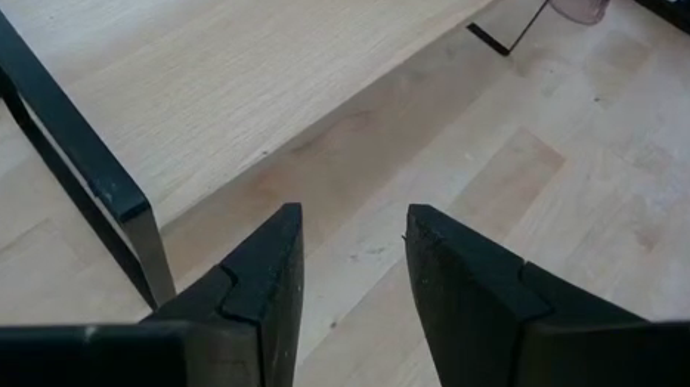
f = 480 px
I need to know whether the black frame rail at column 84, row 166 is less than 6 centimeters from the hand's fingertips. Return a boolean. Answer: false
